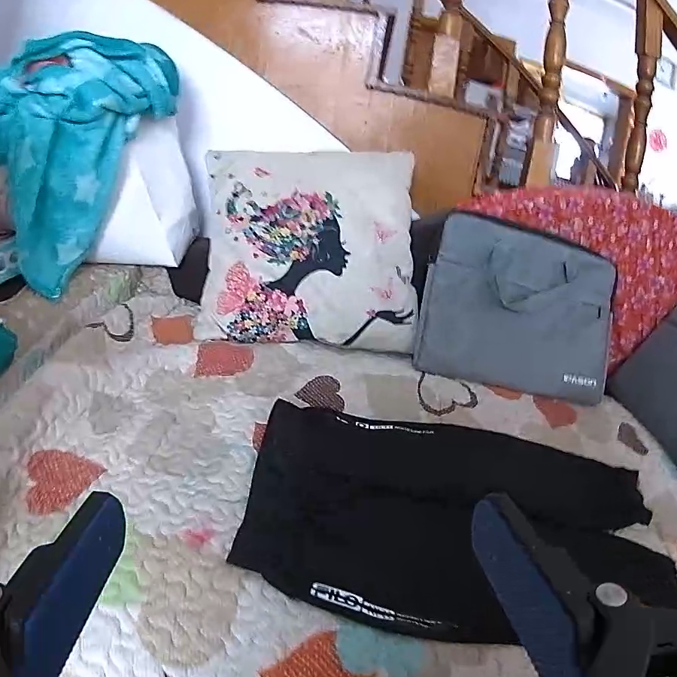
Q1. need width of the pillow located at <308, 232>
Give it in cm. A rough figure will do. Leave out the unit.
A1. 34

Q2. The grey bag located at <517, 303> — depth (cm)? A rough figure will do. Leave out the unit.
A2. 72

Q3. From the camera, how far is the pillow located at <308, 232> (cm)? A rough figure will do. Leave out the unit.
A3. 72

